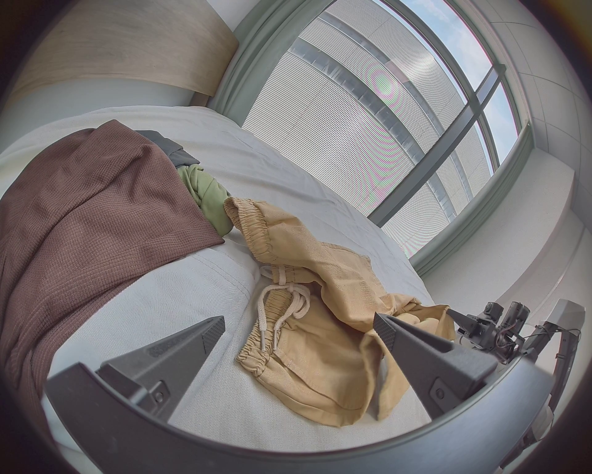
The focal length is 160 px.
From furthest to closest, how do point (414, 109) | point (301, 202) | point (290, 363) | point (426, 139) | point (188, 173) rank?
point (426, 139)
point (414, 109)
point (301, 202)
point (188, 173)
point (290, 363)

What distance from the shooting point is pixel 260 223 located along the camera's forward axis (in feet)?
0.62

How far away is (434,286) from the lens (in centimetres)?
146.0

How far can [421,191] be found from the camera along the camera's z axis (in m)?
1.18

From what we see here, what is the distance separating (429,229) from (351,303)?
1.83 metres

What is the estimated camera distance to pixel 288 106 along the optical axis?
2.908 feet

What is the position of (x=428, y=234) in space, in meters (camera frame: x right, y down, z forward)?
(1.439, -0.039, 1.429)

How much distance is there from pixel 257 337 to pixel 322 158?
1213 mm

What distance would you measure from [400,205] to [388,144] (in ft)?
1.71

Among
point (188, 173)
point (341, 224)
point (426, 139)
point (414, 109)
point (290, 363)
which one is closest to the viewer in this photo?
point (290, 363)

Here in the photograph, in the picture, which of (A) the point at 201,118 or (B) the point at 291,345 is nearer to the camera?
(B) the point at 291,345

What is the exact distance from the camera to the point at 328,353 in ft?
0.57

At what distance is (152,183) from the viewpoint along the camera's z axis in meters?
0.14

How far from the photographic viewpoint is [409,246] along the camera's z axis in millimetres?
1529

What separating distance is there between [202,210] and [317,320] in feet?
0.68

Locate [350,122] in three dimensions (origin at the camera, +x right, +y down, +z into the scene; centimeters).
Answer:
(39.2, -82.2, 95.8)

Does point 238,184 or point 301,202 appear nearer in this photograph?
point 238,184

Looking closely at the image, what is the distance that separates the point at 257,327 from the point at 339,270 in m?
0.11

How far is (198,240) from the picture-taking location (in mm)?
155

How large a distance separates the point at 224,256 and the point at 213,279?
0.03 metres

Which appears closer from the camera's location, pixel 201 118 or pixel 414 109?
pixel 201 118

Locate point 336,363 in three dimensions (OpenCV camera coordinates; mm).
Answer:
(53, 163, 170)

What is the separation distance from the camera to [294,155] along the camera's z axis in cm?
109.1
